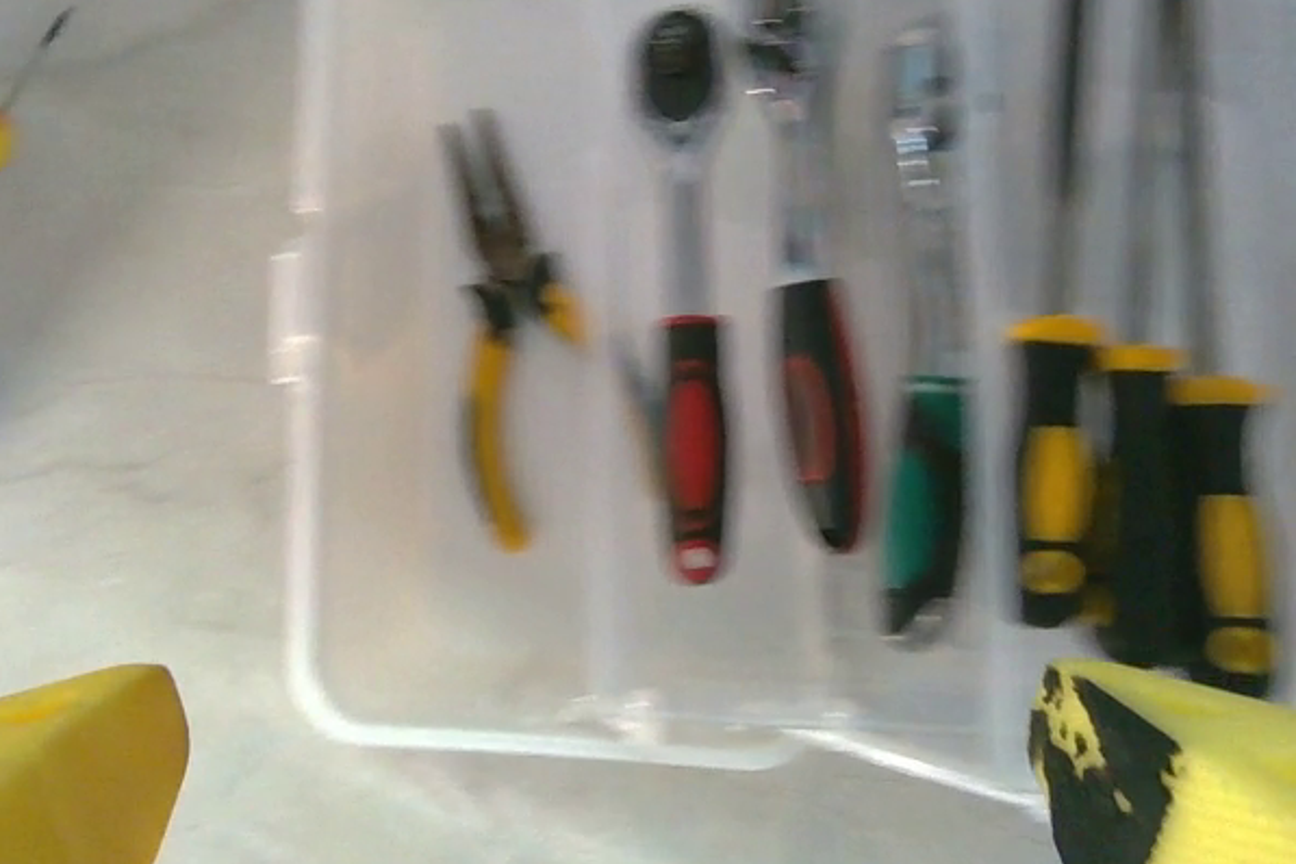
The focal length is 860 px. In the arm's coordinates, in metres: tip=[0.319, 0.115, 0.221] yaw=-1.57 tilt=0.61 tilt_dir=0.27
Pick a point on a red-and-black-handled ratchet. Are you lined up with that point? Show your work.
Red-and-black-handled ratchet: pixel (786, 24)
Going straight down, the gripper lands at: (693, 590)
Gap right in the image ≈ 0.028 m
Gap up in the image ≈ 0.140 m
Image right, in the arm's axes = (cos(yaw), sin(yaw)) = (cos(-1.57), sin(-1.57)) = (0.001, -1.000)
Image up, in the arm's axes = (-sin(yaw), cos(yaw)) = (1.000, 0.001)
Move = gap right * image right + gap up * image up = 0.028 * (0.001, -1.000) + 0.140 * (1.000, 0.001) = (0.140, -0.028) m
New position = tip + move = (0.319, 0.115) + (0.140, -0.028) = (0.459, 0.087) m
Distance to move = sqrt(0.140^2 + (-0.028)^2) = 0.143 m
Lined up (within 0.02 m)? 0.143 >= 0.02, so no
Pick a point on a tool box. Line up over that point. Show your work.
Tool box: pixel (498, 589)
Going straight down, the gripper lands at: (693, 590)
Gap right in the image ≈ -0.078 m
Gap up in the image ≈ -0.009 m
Image right, in the arm's axes = (cos(yaw), sin(yaw)) = (cos(-1.57), sin(-1.57)) = (0.001, -1.000)
Image up, in the arm's axes = (-sin(yaw), cos(yaw)) = (1.000, 0.001)
Move = gap right * image right + gap up * image up = -0.078 * (0.001, -1.000) + (-0.009) * (1.000, 0.001) = (-0.009, 0.078) m
New position = tip + move = (0.319, 0.115) + (-0.009, 0.078) = (0.310, 0.193) m
Distance to move = sqrt((-0.009)^2 + 0.078^2) = 0.079 m
Already lined up (within 0.02 m)? 0.079 >= 0.02, so no
